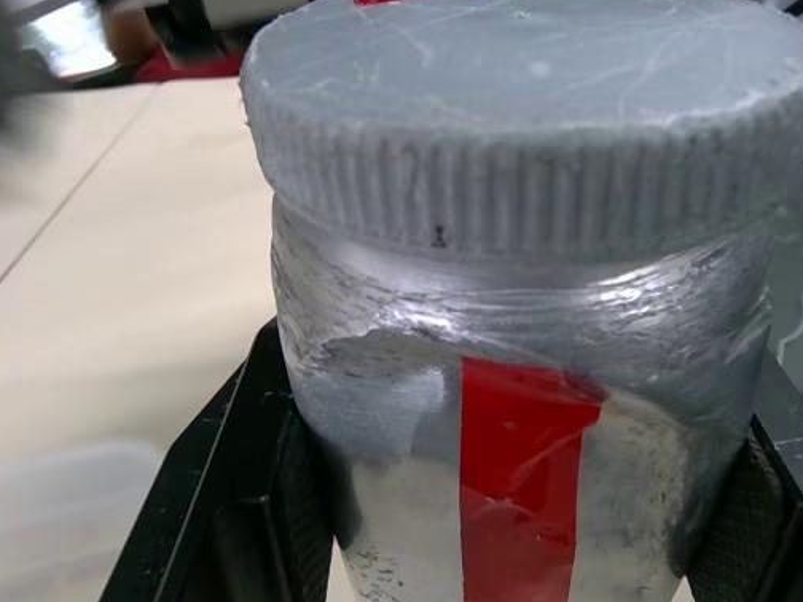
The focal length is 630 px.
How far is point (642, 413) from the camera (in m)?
0.055
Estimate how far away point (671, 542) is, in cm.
6.6
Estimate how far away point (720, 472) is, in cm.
6.3
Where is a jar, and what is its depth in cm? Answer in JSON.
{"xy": [534, 384], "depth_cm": 5.4}
